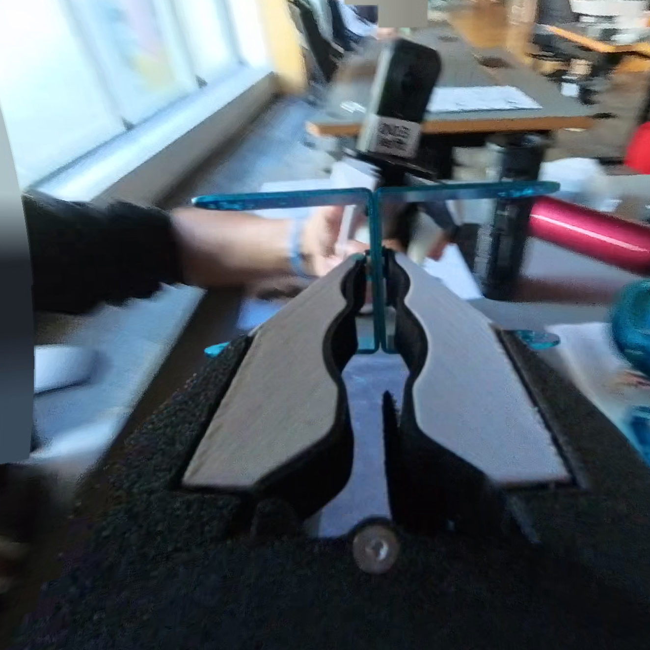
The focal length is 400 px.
Q1. Looking at this photo, is the spot at 446,223 or the spot at 221,587 farther from where the picture was taken? Format: JSON
A1. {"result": "spot at 446,223"}

Q2. dist the spot at 257,595 to the spot at 221,587, in m? Format: JSON
A2. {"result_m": 0.005}

Q3. Report the depth value at the spot at 257,595. Measure in m. Format: JSON
A3. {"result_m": 0.052}

Q4. Tell me how far it is between the spot at 302,133 and the spot at 446,223. Measure in m. Format: JSON
A4. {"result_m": 3.674}

